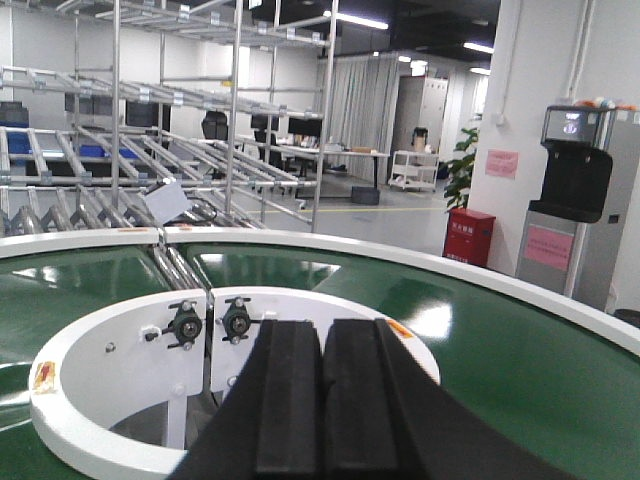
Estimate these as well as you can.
The camera is separated from pixel [551, 369] by 943mm.
Comparing pixel [243, 236] with pixel [142, 331], the object at greater depth is pixel [243, 236].
The distance between the camera and pixel [566, 179] comes out to 2852mm.
Seen from the camera, of pixel [635, 352] and pixel [579, 450] the further one is pixel [635, 352].
In the real scene, pixel [566, 179] and pixel [587, 55] are separated by 876mm, point to point.
The camera is separated from pixel [587, 55] by 3102mm.
A string stretched from pixel [635, 352] to pixel [579, 450] would measure 443mm.
